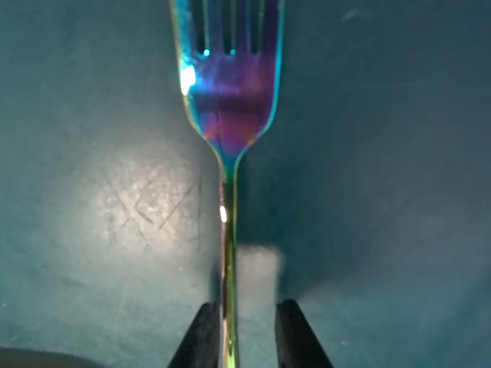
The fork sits 65mm from the camera.
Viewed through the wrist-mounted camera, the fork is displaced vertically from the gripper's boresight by 78mm up.
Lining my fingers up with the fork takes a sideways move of 8mm to the left.
